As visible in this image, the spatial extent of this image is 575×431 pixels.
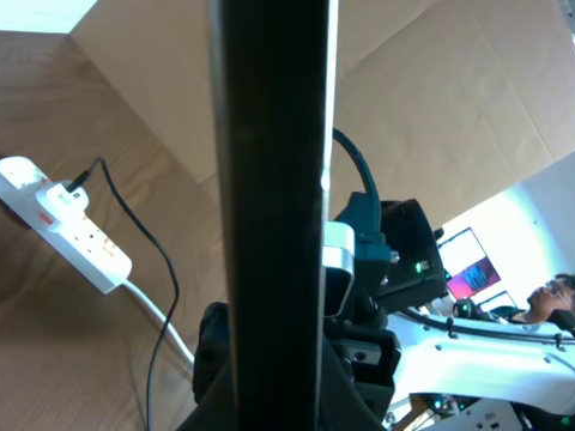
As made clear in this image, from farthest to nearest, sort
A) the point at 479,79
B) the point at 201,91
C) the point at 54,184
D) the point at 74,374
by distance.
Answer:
the point at 201,91 → the point at 479,79 → the point at 54,184 → the point at 74,374

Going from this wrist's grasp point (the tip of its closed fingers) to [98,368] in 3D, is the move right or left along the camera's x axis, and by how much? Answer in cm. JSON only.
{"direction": "left", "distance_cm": 21.7}

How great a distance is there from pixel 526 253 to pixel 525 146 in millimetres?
3219

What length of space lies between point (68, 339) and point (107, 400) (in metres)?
0.08

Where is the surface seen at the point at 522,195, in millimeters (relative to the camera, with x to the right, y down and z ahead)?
(2022, -170, 3335)

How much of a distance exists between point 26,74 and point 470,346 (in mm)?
730

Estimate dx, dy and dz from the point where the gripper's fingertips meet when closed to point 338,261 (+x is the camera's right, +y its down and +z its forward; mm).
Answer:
(21, -16, 52)

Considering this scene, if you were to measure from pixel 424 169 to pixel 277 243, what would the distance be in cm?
84.2

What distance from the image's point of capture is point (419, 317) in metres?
0.31

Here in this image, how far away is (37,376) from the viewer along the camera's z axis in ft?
1.26

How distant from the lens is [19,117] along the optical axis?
55.9 cm

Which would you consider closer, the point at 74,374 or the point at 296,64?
the point at 296,64

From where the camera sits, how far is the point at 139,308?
0.55 metres

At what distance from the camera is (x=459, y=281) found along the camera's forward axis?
276.2 cm

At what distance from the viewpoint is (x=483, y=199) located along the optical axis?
84.6 cm

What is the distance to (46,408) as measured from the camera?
1.230 ft

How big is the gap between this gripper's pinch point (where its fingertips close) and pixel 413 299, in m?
0.19

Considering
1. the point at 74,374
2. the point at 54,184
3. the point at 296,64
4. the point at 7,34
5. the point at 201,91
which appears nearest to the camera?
the point at 296,64

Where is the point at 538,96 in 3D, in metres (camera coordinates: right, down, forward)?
(0.486, -0.231, 0.749)

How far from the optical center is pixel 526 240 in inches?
136.41

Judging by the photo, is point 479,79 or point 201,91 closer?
point 479,79

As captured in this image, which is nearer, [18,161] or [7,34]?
[18,161]

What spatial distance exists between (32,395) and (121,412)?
10.2 centimetres

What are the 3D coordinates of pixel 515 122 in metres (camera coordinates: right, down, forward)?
(0.456, -0.186, 0.775)

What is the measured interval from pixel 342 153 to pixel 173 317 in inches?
18.79

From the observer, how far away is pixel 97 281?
1.646ft

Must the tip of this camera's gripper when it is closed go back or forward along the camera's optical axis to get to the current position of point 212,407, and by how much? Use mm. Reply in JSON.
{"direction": "back", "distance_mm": 35}
